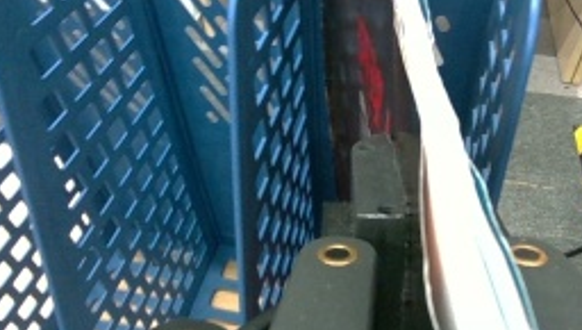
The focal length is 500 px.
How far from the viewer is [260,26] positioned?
6.53 inches

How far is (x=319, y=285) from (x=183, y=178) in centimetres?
26.2

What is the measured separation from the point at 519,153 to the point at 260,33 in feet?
3.964

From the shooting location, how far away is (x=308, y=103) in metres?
0.233

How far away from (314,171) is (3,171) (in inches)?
6.79

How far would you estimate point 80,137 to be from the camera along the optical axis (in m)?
0.219

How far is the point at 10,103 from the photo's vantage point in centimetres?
18.0

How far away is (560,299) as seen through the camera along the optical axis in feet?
0.196

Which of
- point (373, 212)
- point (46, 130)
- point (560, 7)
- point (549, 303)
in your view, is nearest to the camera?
point (549, 303)

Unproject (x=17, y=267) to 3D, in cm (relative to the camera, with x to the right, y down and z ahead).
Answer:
(-15.8, 5.9, 31.5)

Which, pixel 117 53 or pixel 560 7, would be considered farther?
pixel 560 7

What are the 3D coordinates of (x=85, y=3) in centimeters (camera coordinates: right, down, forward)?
(-8.1, -6.5, 20.6)

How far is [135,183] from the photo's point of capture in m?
0.265

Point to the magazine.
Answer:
(412,99)

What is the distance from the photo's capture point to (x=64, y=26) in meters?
0.208

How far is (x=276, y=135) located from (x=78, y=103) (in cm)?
8.4

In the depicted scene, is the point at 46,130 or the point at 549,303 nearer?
the point at 549,303

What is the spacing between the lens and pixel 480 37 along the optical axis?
0.210m
